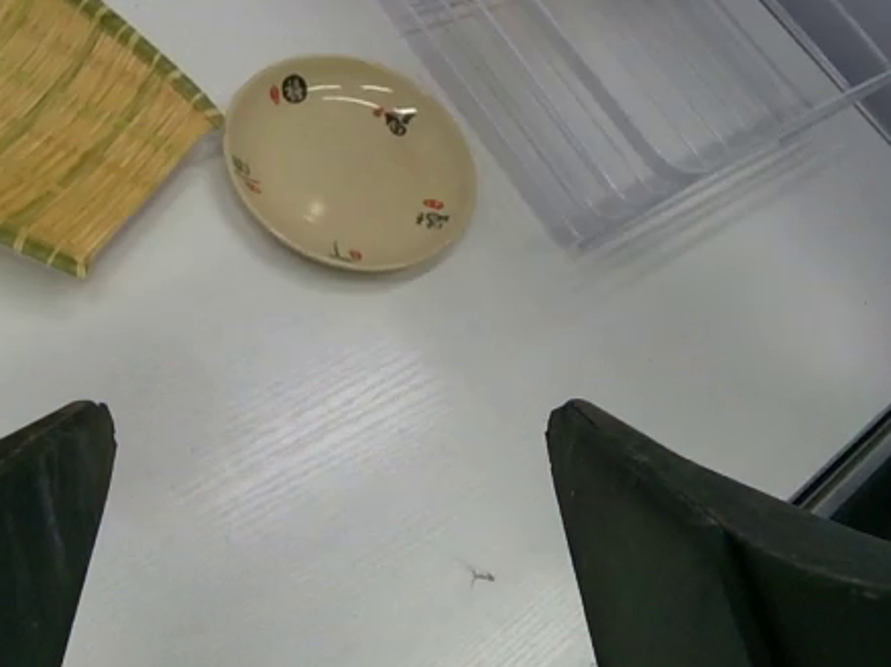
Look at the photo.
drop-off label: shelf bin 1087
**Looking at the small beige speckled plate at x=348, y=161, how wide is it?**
That'd be about 15 centimetres.

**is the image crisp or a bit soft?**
a bit soft

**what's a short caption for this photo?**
gripper above a plate, woven mat and clear tray

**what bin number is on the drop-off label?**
1087

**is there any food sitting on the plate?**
no, it's empty

